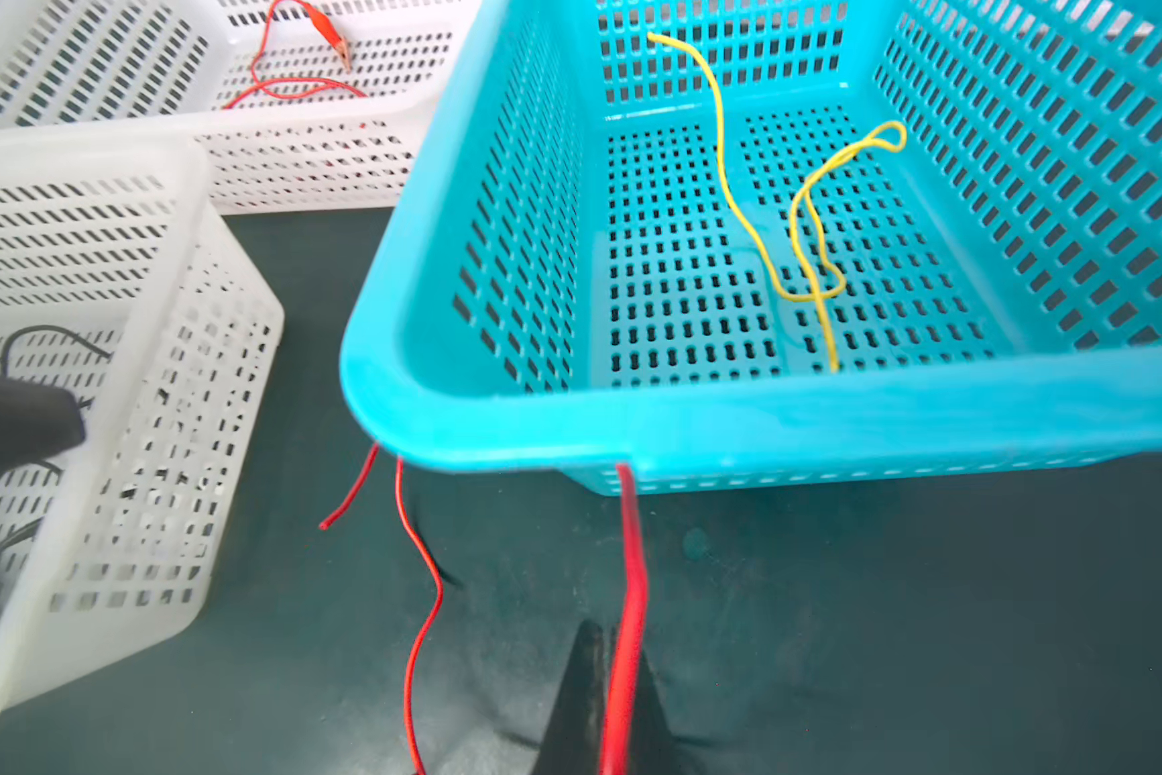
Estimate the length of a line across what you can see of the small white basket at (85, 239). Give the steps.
Physical span ≈ 24.0 cm
Edges: (111, 140), (111, 661)
Apparent span = 661 − 140 = 521 px
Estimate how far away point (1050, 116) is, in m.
0.207
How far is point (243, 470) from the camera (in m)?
0.278
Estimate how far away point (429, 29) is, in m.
0.400
